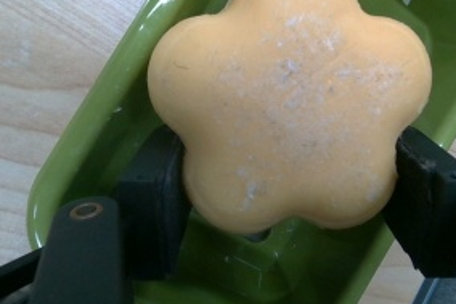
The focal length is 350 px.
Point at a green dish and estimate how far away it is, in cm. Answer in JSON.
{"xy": [285, 282], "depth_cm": 12.2}
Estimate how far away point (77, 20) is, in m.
0.11
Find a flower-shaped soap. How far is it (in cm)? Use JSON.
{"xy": [289, 76], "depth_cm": 6.9}
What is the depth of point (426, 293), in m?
0.92
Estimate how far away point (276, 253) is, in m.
0.13
